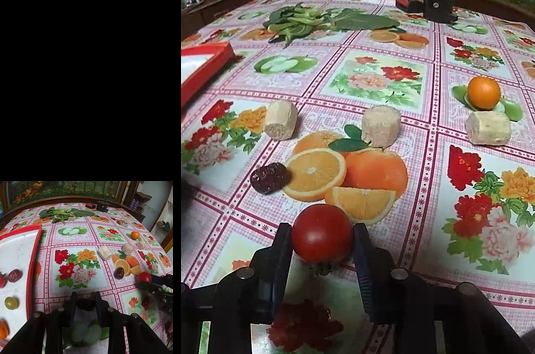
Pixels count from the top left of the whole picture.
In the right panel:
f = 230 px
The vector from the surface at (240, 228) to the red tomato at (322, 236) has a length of 7 centimetres.
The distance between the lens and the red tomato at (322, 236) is 11 centimetres.
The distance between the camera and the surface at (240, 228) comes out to 14 centimetres.
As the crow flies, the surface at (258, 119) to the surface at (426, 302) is 20 centimetres.
